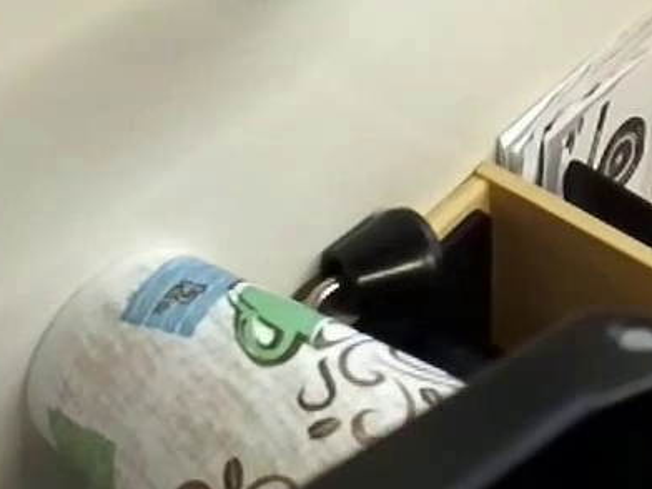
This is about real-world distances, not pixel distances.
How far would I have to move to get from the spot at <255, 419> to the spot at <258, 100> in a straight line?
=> Roughly 95 mm in a straight line.
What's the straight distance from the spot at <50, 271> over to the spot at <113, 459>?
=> Approximately 48 mm.
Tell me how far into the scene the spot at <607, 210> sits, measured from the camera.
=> Estimated at 466 mm.
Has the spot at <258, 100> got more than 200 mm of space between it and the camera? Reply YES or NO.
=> YES
